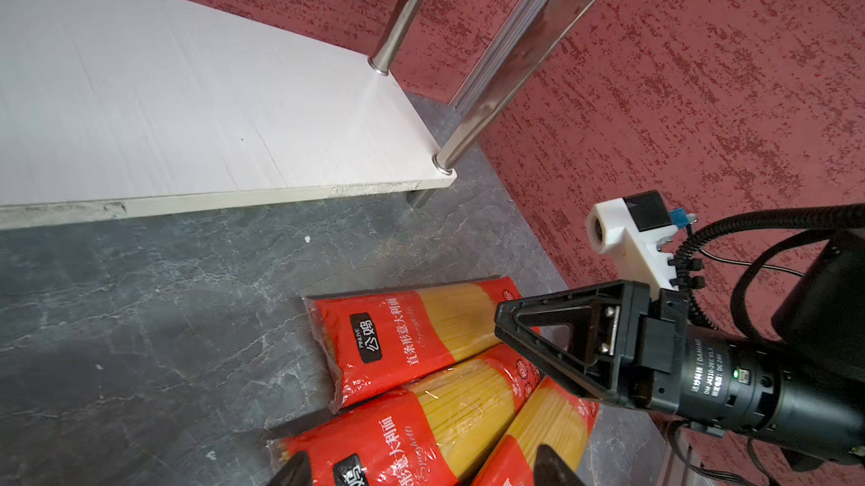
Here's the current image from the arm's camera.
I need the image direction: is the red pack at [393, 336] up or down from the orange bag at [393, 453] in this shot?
up

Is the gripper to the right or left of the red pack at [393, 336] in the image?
right

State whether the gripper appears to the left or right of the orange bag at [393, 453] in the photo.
right

